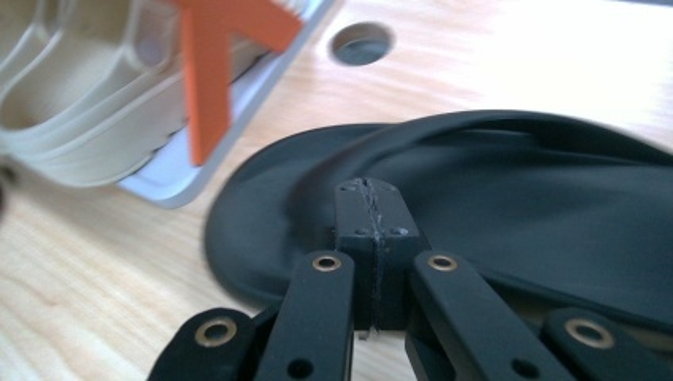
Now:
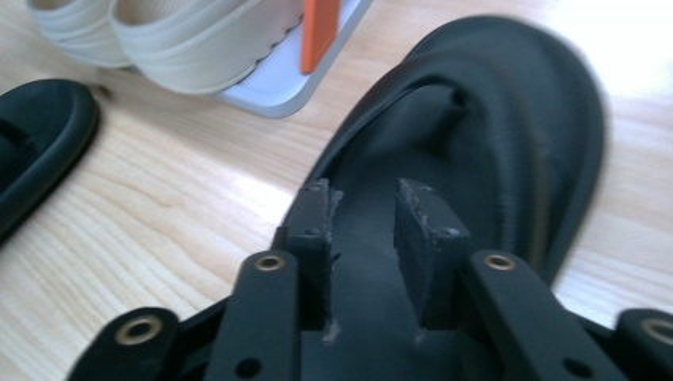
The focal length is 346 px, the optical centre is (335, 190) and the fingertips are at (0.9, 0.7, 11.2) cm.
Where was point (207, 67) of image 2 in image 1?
[96, 163]
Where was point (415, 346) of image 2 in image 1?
out of view
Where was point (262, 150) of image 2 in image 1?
[153, 242]
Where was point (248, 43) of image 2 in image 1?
[140, 137]
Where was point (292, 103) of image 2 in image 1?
[183, 196]
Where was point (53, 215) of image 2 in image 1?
out of view
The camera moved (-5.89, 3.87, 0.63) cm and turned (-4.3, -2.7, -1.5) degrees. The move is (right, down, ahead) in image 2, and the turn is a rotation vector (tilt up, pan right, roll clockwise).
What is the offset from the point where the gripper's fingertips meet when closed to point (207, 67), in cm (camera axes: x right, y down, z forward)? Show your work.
Match in image 1: (96, 163)
Lens distortion: small
With the camera's turn undone = (96, 163) rotated by (4.3, 2.7, 1.5) degrees = (118, 132)
Shift in x = 118 − 207 = -89 px
Pixels from centre = 118 − 335 = -217 px
Depth = (focal length × move right − pixels from centre × move ahead) / shift = (346 × (-5.89) − (-217) × 0.63) / (-89) = (-2037.94 − (-136.71)) / (-89) = -1901.23 / (-89) = 21.4 cm
Right of the camera = (x − centre x) × depth / focal length = (207 − 335) × 21.4 / 346 = -7.9 cm
Down from the camera = (y − centre y) × depth / focal length = (67 − 190) × 21.4 / 346 = -7.6 cm
Offset = (right, down, depth) − fingertips = (-7.9, -7.6, 21.4) − (0.9, 0.7, 11.2) = (-8.8, -8.3, 10.2) cm
Between the fingers? no
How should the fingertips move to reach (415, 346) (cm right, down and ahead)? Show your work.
Match in image 1: out of view, so can't triangulate
Estimated depth ≈ 13.5 cm
Right of the camera = (x − centre x) × depth / focal length = (415 − 335) × 13.5 / 346 = 3.1 cm
Down from the camera = (y − centre y) × depth / focal length = (346 − 190) × 13.5 / 346 = 6.1 cm
Offset = (right, down, depth) − fingertips = (3.1, 6.1, 13.5) − (0.9, 0.7, 11.2) = (2.2, 5.4, 2.3) cm
Between the fingers? no
